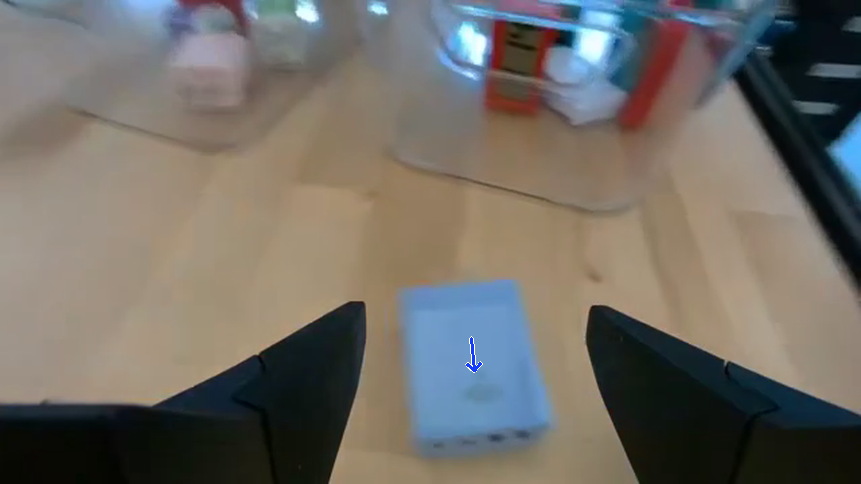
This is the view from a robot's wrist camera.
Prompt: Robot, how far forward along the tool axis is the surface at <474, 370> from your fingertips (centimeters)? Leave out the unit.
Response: 2.9

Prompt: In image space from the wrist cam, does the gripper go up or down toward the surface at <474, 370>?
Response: down

